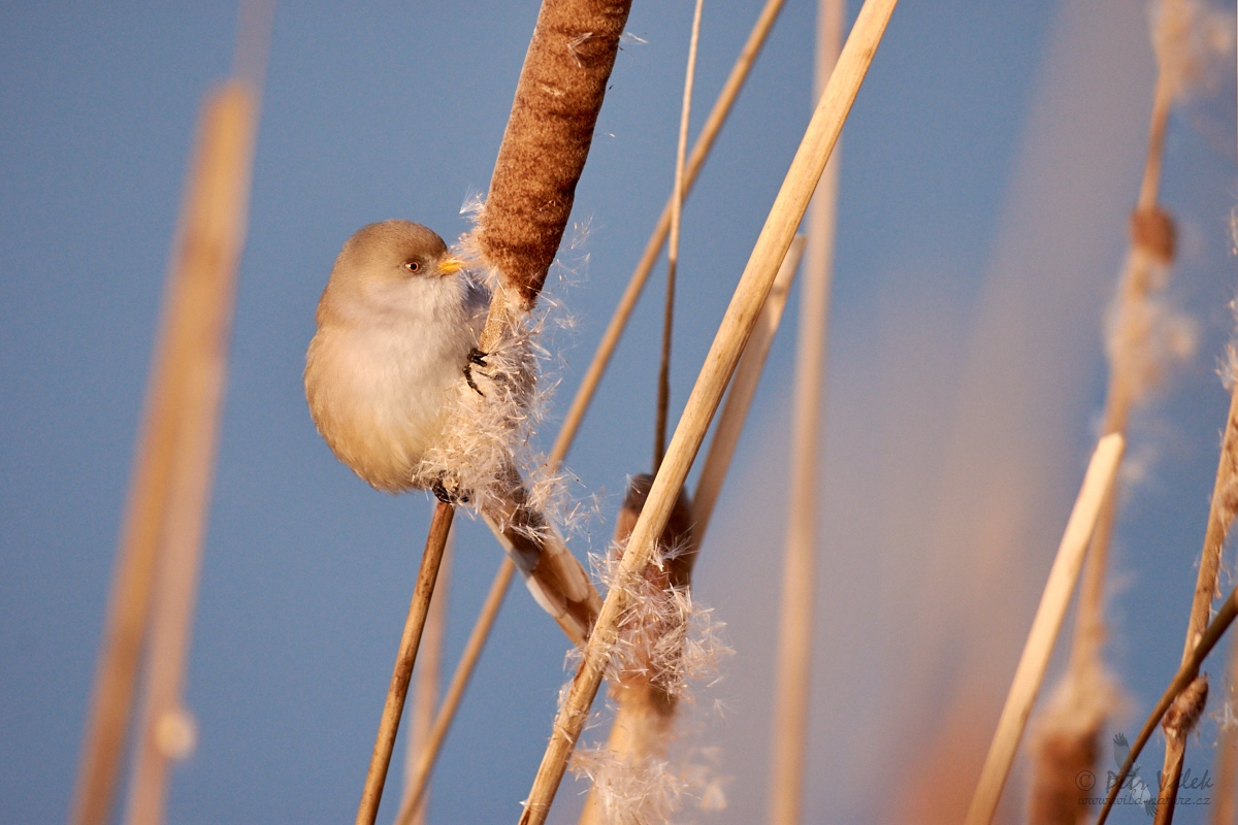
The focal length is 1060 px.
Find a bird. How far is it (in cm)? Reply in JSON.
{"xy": [413, 390], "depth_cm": 31.0}
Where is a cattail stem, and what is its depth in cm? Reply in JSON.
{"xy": [741, 392], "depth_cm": 29.6}
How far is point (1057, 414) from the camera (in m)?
0.374
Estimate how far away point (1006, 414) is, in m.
0.368
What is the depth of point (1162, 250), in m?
0.299
